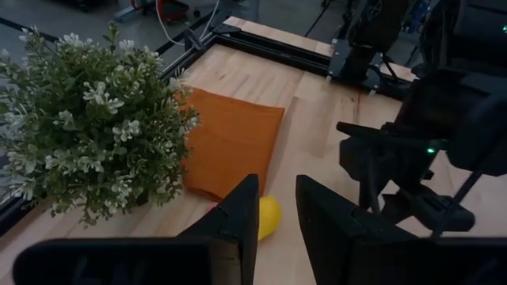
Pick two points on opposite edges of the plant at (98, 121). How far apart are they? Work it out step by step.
Physical span ≈ 16.6 cm
Opposite edges: (95, 43), (103, 216)
Span in pixels = √((103 - 95)² + (216 - 43)²) = 173 px
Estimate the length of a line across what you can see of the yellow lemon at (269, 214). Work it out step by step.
Physical span ≈ 4.8 cm
Opposite edges: (269, 234), (270, 196)
Span in pixels = √((270 - 269)² + (234 - 196)²) = 38 px
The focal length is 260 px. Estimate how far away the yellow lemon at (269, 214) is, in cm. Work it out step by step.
Distance = focal length × physical span / span in pixels = 260 × 4.8 / 38 = 32.8 cm
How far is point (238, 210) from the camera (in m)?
0.073
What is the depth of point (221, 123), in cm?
47.2
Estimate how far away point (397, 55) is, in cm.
254.8
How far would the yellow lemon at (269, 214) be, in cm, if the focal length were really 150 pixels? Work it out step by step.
Distance = focal length × physical span / span in pixels = 150 × 4.8 / 38 = 18.9 cm
